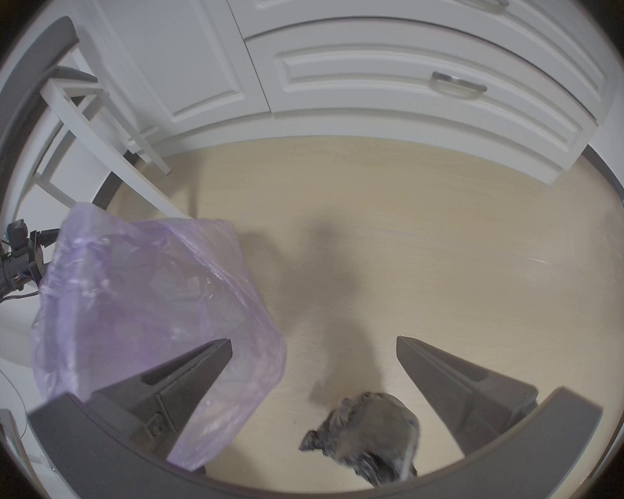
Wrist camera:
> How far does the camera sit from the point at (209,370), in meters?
0.065m
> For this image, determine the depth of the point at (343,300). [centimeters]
25.6cm
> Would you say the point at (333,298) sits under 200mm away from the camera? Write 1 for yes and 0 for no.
0
